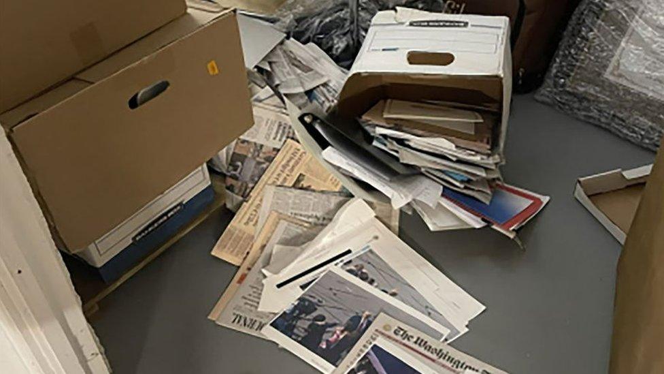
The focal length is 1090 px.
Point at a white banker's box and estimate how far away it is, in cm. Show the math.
Position in the image: (434, 64)
Opposite edges: (354, 63), (510, 67)
Apparent span = √((510 − 354)² + (67 − 63)²) = 156 px
Physical span ≈ 30.0 cm
Distance = focal length × physical span ÷ apparent span = 1090 × 30.0 ÷ 156 = 209.6 cm
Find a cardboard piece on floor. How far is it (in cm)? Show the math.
Position in the image: (613, 197)
Opposite edges: (594, 216), (646, 165)
Apparent span = √((646 − 594)² + (216 − 165)²) = 73 px
Physical span ≈ 14.5 cm
Distance = focal length × physical span ÷ apparent span = 1090 × 14.5 ÷ 73 = 216.5 cm
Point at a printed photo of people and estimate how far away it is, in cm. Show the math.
Position in the image: (337, 317)
Opposite edges: (270, 324), (440, 332)
Apparent span = √((440 − 270)² + (332 − 324)²) = 170 px
Physical span ≈ 30.5 cm
Distance = focal length × physical span ÷ apparent span = 1090 × 30.5 ÷ 170 = 195.6 cm
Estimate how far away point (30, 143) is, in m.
1.684
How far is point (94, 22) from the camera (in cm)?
177.6
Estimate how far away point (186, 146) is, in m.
1.944
